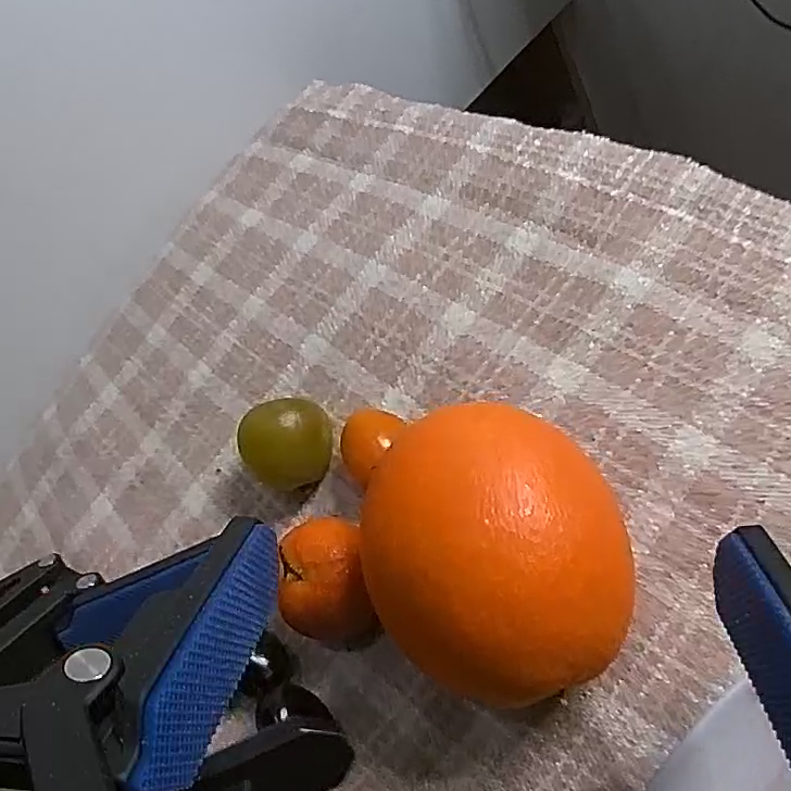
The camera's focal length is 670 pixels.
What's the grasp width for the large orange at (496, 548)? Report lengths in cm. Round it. The large orange at (496, 548): about 6 centimeters.
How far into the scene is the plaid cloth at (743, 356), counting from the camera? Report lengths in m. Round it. The camera is 0.20 meters from the plaid cloth at (743, 356).
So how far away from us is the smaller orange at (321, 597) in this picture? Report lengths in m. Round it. About 0.18 meters.
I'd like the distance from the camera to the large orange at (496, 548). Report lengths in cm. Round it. That's 13 centimeters.
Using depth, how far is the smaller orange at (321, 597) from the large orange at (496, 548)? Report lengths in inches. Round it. Best guess: 3 inches.
